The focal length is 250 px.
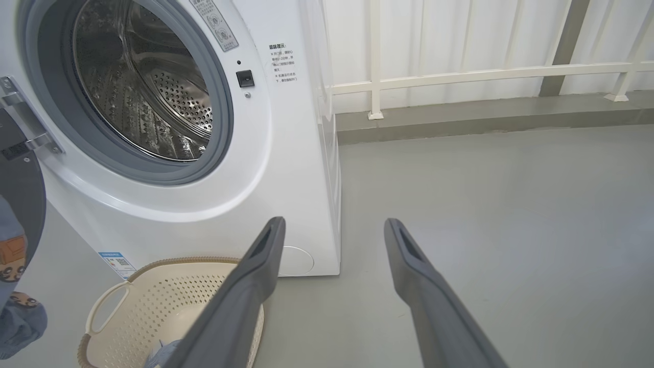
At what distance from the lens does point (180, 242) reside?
1.697 feet

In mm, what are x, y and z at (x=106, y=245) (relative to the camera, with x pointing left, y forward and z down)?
(484, 543, 140)

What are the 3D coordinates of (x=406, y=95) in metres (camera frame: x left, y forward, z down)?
(-0.388, 1.199, -0.415)

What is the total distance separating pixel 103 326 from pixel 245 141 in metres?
0.407

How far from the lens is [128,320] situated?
46.2cm

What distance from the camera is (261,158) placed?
40.5cm

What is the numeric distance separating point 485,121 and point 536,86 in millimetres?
350

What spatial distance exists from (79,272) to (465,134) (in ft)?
4.758

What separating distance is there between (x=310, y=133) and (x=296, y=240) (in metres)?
0.228

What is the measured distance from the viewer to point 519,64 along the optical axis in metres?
1.020

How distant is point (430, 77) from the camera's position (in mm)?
1039

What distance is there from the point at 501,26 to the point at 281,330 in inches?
49.80

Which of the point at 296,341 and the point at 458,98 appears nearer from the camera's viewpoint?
the point at 296,341

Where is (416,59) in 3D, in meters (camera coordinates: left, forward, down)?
(-0.380, 1.044, -0.512)

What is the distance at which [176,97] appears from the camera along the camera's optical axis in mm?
605

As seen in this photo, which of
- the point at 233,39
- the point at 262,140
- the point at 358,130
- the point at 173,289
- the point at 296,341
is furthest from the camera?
the point at 358,130

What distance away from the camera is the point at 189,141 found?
0.569 metres

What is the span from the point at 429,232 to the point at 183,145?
0.626 metres

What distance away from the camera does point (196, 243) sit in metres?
0.514

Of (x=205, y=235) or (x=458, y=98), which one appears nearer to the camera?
(x=205, y=235)

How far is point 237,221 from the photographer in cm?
47.2

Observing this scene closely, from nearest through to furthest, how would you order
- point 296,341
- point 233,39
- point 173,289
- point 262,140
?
point 233,39 < point 262,140 < point 296,341 < point 173,289

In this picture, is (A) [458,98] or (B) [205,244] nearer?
(B) [205,244]
